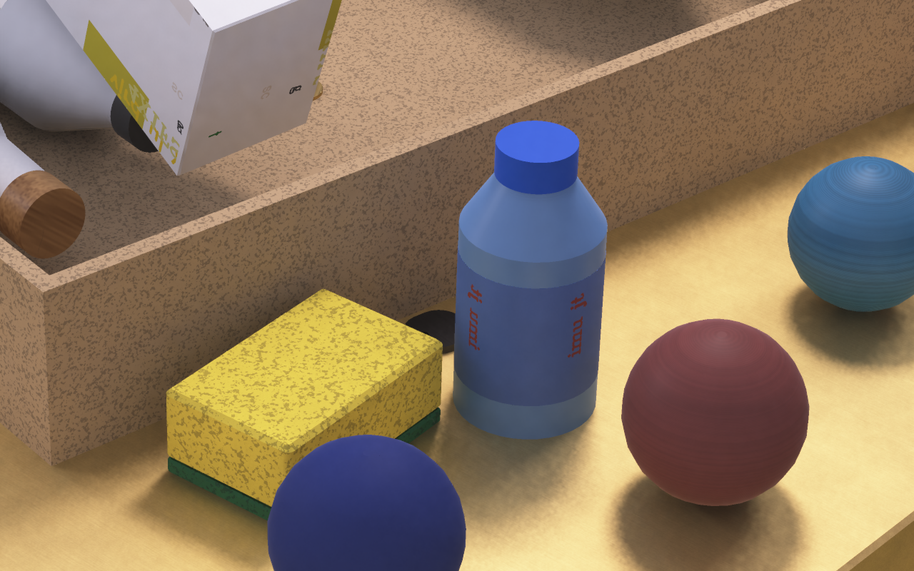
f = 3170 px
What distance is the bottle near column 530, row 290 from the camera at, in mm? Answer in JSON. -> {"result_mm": 1133}
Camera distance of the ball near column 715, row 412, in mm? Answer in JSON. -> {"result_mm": 1095}
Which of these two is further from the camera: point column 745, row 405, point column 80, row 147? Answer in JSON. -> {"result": "point column 80, row 147"}
